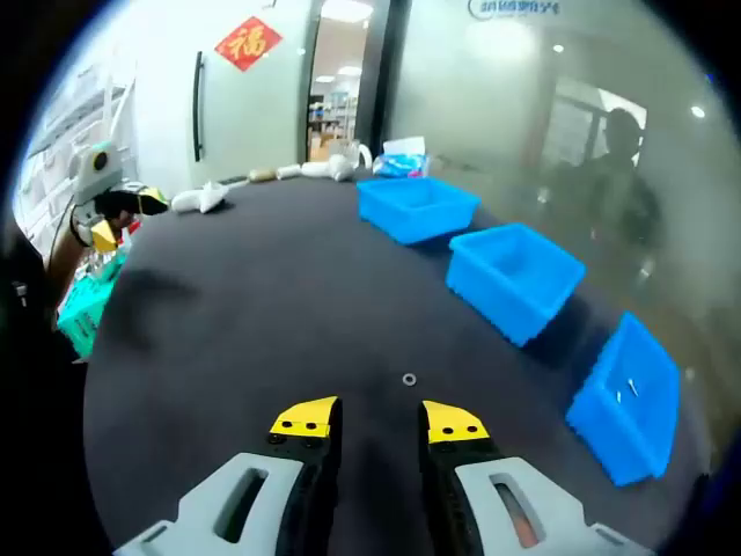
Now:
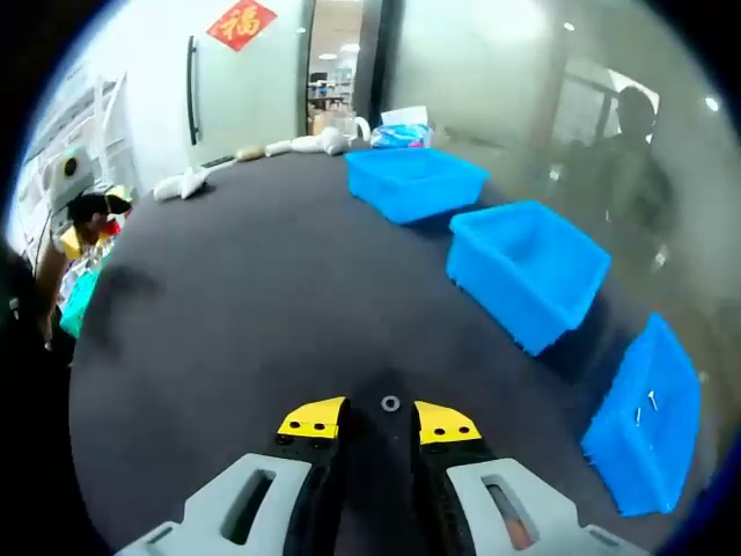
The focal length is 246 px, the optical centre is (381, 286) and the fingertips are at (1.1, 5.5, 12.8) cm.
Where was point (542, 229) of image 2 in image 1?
[526, 247]
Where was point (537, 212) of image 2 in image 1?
[522, 233]
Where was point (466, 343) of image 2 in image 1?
[463, 344]
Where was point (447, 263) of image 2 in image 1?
[446, 276]
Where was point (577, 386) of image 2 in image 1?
[558, 372]
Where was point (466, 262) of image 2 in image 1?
[462, 274]
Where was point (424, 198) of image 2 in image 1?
[426, 223]
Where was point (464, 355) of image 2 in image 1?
[462, 353]
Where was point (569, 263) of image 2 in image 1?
[548, 273]
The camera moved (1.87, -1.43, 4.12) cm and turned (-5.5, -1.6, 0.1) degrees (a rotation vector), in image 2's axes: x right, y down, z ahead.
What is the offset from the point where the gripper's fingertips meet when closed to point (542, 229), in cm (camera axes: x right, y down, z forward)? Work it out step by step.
Same point in image 1: (526, 247)
Lens distortion: too large to triangulate
Depth by eye ≈ 24.2 cm
Right of the camera ≈ 19.1 cm
Down from the camera ≈ -6.7 cm
Offset = (right, down, depth) − fingertips = (19.1, -6.7, 24.2) − (1.1, 5.5, 12.8) = (18.0, -12.2, 11.4) cm
Would the fingertips close on that exact spot? no
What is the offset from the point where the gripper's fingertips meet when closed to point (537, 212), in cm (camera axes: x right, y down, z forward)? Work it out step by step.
Same point in image 1: (522, 233)
Lens distortion: too large to triangulate
Depth by eye ≈ 23.8 cm
Right of the camera ≈ 18.4 cm
Down from the camera ≈ -8.7 cm
Offset = (right, down, depth) − fingertips = (18.4, -8.7, 23.8) − (1.1, 5.5, 12.8) = (17.3, -14.2, 11.0) cm
Would the fingertips close on that exact spot? no
